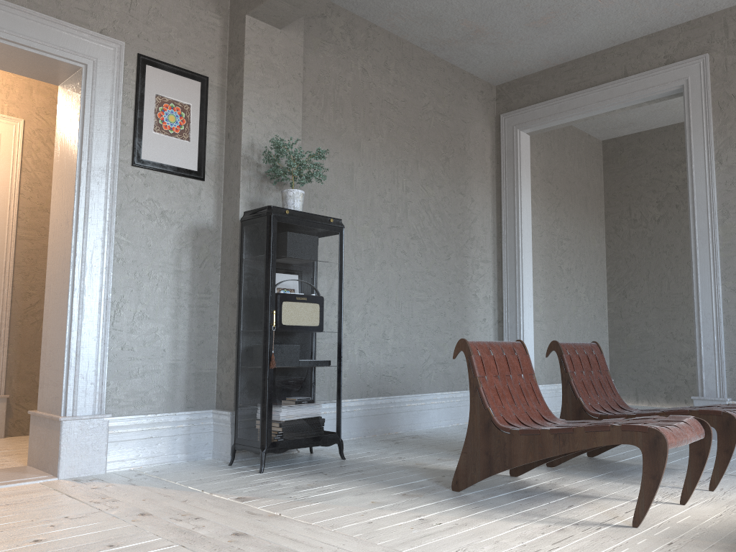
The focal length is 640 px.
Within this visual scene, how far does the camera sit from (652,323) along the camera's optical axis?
24.5ft

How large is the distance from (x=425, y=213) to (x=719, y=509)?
3399mm

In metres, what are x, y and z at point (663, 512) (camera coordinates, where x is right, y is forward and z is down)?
(1.10, 2.62, 0.97)

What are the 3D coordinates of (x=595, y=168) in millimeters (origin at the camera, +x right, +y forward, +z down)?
(2492, 7933, -1339)

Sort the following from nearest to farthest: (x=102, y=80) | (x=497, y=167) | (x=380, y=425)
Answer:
(x=102, y=80)
(x=380, y=425)
(x=497, y=167)

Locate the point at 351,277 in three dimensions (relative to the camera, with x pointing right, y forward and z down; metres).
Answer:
(-0.33, 4.82, 0.01)

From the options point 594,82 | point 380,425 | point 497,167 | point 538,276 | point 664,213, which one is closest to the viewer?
point 380,425

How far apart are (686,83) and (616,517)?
3857 mm

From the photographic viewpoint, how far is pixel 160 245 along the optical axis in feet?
12.3

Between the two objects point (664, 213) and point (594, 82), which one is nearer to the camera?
point (594, 82)

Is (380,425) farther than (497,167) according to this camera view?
No

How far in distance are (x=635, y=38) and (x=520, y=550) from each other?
4724 millimetres

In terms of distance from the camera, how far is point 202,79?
401 cm

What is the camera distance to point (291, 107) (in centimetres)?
427

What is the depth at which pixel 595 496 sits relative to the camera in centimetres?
290

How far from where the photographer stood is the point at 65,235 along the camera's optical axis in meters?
3.46

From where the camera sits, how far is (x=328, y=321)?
12.5 feet

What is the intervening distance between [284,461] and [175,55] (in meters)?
2.54

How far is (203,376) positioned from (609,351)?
18.0 feet

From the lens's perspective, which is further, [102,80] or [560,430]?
[102,80]

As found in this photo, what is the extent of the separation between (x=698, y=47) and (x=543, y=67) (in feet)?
4.60

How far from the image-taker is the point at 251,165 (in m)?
4.00

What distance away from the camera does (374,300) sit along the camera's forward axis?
16.3 ft
